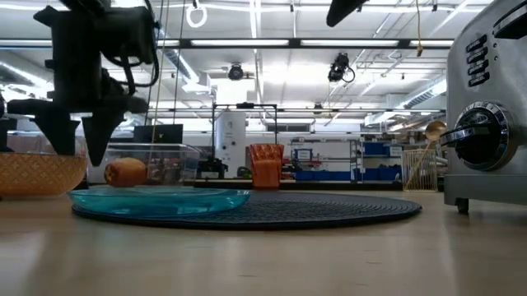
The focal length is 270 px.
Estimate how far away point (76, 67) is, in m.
0.360
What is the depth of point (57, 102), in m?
0.379
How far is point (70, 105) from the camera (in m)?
0.370
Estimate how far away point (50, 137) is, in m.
0.374
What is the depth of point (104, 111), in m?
0.346
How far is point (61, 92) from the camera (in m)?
0.359
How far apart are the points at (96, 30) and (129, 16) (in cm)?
4.6
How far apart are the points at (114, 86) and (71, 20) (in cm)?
10.2
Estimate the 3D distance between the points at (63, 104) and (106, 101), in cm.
9.4
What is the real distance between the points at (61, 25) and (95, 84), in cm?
8.2
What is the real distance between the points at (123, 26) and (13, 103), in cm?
18.8
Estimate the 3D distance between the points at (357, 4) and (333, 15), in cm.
5.1
